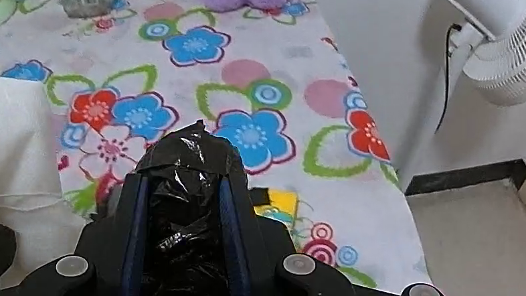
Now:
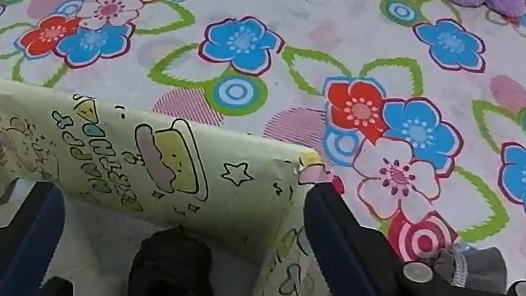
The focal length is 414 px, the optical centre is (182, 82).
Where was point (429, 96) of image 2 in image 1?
[157, 89]
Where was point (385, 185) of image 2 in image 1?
[101, 156]
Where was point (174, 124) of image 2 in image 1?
out of view
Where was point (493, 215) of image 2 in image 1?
hidden
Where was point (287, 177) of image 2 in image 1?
out of view
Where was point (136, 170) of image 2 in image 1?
out of view
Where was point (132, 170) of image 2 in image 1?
out of view
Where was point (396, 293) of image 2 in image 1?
on the gripper
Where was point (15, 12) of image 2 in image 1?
out of view
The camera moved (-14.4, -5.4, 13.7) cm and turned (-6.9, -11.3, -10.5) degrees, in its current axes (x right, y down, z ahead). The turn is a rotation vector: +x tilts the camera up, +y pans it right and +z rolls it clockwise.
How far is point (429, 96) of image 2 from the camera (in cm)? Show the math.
In image 1: (157, 89)
Lens distortion: too large to triangulate
Depth by eye ≈ 30.4 cm
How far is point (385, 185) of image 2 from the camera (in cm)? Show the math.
In image 1: (101, 156)
Lens distortion: too large to triangulate
Depth by eye ≈ 24.8 cm
